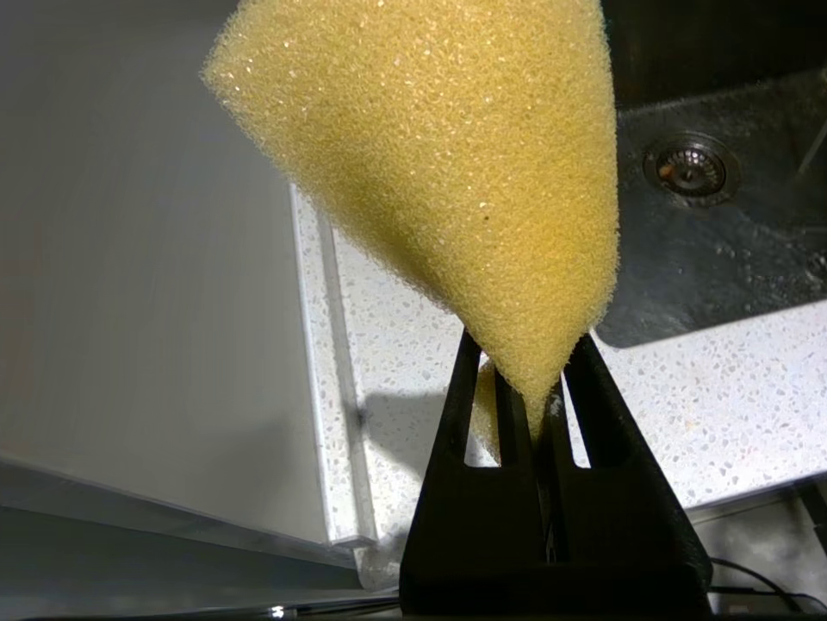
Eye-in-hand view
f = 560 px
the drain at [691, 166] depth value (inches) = 27.3
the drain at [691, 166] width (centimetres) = 11.3
